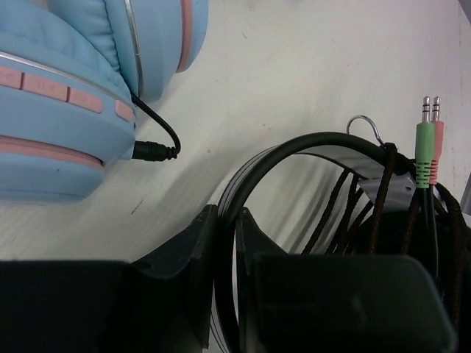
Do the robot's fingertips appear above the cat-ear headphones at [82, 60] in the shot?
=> no
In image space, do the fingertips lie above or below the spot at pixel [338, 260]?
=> above
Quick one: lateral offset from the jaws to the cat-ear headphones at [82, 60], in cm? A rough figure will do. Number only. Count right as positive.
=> -4
